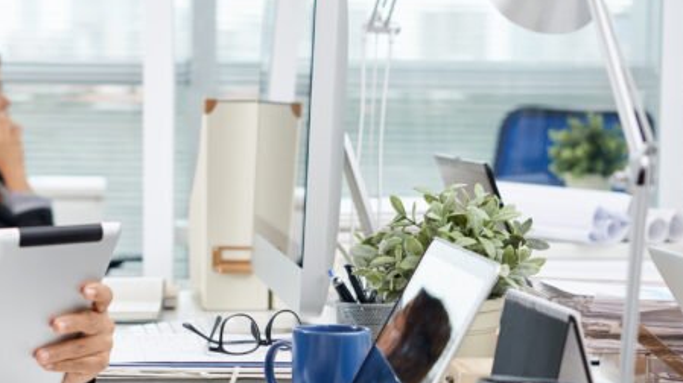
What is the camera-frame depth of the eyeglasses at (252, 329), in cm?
187.7
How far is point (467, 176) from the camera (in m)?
2.221
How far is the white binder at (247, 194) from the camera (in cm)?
234.2
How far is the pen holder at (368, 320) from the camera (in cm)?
159.0
